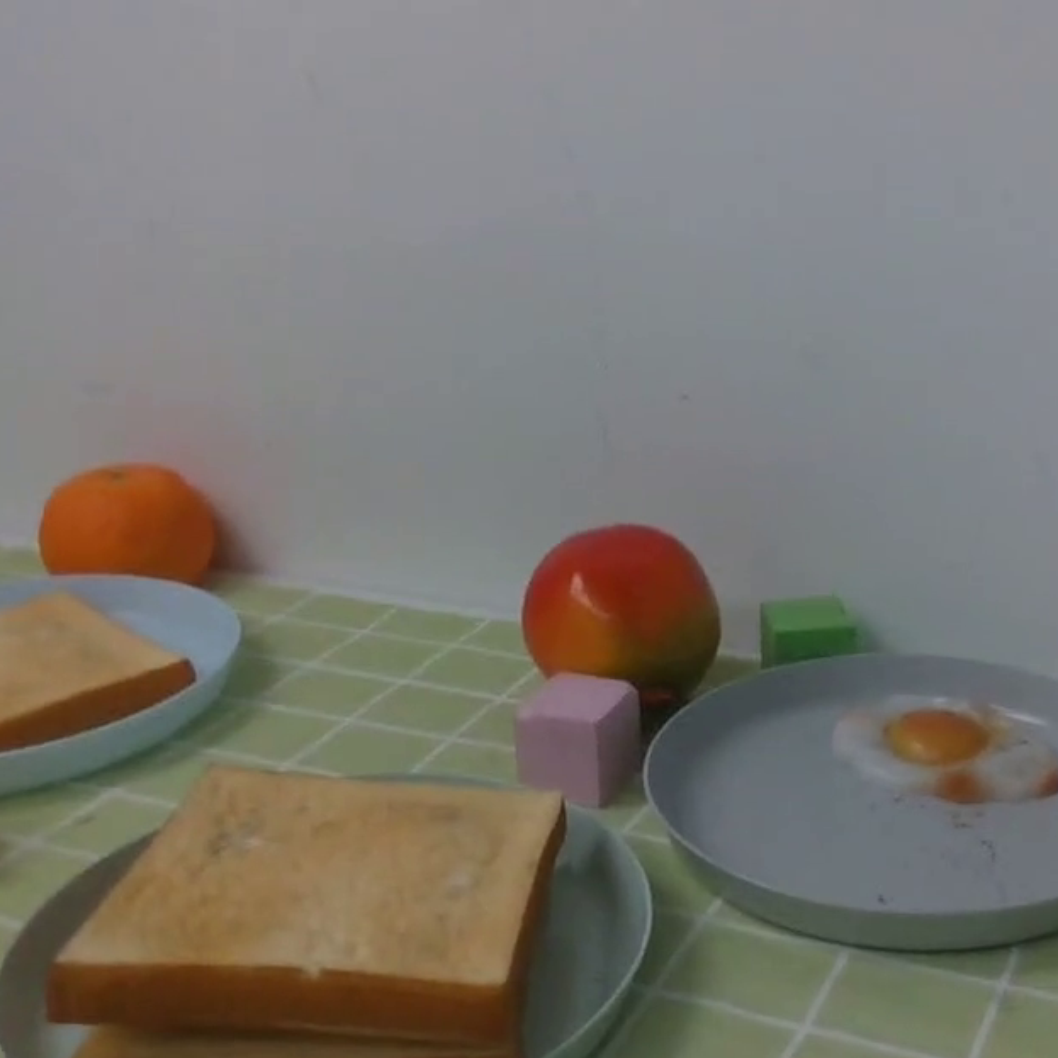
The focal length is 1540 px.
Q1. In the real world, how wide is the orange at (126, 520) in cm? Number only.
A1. 5.3

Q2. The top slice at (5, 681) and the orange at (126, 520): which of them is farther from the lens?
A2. orange

